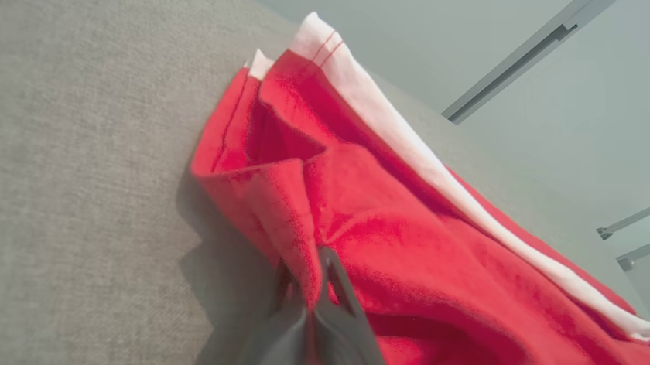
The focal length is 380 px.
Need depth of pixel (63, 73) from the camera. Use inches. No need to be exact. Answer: approximately 5 in
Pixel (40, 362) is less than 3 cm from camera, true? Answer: nope
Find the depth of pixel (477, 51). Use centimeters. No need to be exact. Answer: approximately 68 cm
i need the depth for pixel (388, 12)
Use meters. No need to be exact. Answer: approximately 0.59 m
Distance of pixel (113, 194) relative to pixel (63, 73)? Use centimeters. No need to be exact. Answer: approximately 5 cm
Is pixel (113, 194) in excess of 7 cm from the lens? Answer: yep
